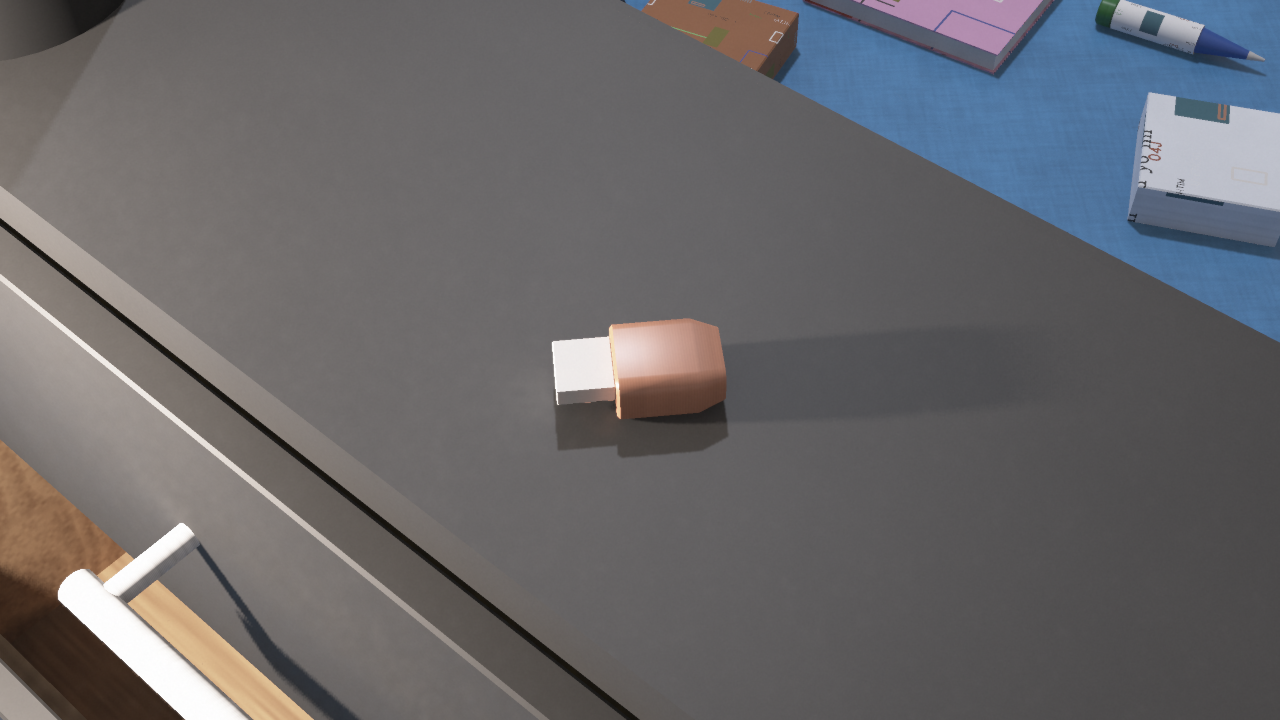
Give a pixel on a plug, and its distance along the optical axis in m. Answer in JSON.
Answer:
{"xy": [644, 368], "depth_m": 0.323}

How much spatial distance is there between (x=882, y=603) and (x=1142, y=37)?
0.71 metres

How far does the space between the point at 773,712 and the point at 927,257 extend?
12.5 centimetres

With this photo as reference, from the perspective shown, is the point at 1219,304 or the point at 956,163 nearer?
the point at 1219,304

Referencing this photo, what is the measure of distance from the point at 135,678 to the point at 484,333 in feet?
1.19

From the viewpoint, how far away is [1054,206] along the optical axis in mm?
832

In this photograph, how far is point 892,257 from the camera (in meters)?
0.36

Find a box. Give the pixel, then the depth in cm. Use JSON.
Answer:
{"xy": [1207, 169], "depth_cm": 81.1}

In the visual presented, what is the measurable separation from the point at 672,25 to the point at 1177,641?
662 millimetres

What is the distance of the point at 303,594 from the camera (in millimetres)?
372

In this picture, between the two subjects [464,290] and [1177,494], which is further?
[464,290]

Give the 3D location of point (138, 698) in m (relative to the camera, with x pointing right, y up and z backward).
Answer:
(-0.206, -0.139, -0.626)

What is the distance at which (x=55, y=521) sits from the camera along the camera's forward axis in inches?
24.67

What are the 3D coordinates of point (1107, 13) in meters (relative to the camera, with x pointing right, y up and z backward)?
(0.282, 0.209, -0.920)

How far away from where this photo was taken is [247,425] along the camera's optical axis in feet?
1.16

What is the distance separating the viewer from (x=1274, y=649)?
0.29 meters

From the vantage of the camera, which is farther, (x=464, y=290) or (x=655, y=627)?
(x=464, y=290)

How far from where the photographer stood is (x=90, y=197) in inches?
14.83

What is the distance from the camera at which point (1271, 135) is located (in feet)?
2.71
